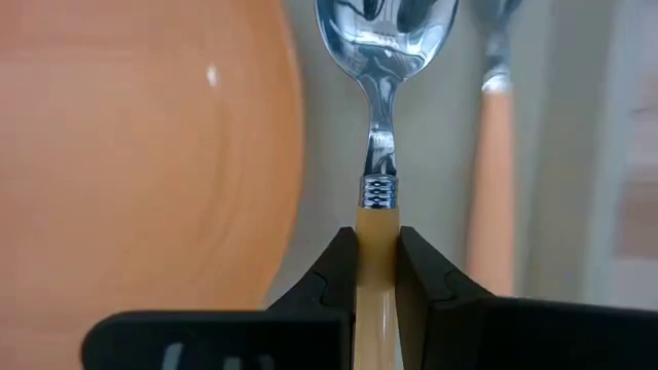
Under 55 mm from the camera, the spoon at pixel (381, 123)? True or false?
False

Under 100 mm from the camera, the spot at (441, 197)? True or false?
False

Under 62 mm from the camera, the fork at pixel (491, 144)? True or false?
False

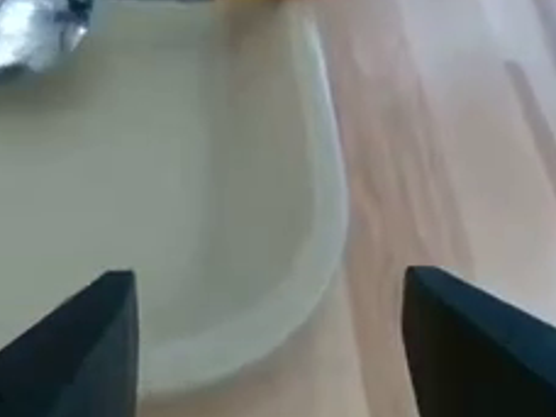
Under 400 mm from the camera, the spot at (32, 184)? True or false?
True

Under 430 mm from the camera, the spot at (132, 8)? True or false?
True

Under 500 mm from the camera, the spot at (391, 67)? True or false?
True

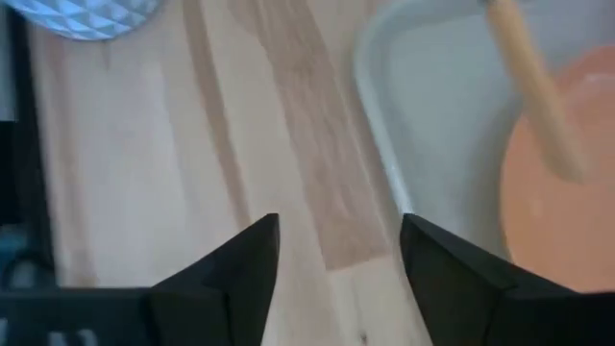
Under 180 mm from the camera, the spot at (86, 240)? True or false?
False

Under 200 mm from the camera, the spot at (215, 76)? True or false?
False

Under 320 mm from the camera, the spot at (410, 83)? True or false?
True

